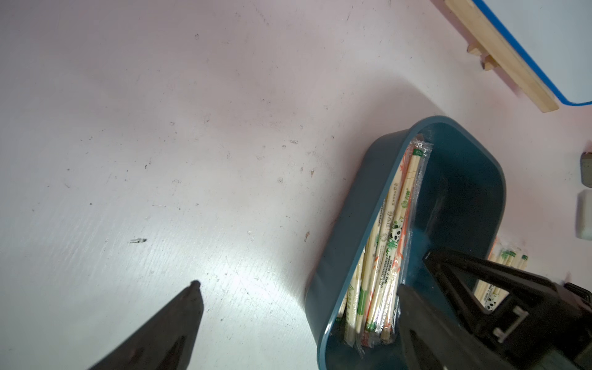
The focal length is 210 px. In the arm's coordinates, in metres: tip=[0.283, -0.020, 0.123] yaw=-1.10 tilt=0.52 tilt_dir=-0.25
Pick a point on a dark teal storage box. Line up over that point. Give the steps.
Dark teal storage box: at (461, 202)
Going straight down, the gripper lands at: (256, 228)
Offset right in the picture ≈ 0.258 m
Offset up in the picture ≈ 0.010 m
Picture right, in the arm's axes = (cos(yaw), sin(yaw)) = (cos(-1.10), sin(-1.10)) = (0.454, -0.891)
Picture up, in the arm's axes = (-sin(yaw), cos(yaw)) = (0.891, 0.454)
Move = offset right × picture right + offset up × picture up = 0.258 × (0.454, -0.891) + 0.010 × (0.891, 0.454) = (0.126, -0.225) m
New position = tip + move = (0.283, -0.020) + (0.126, -0.225) = (0.409, -0.245) m
Distance to move = √(0.126² + (-0.225)²) = 0.258 m
Lined up already (within 0.02 m)? 0.258 ≥ 0.02, so no
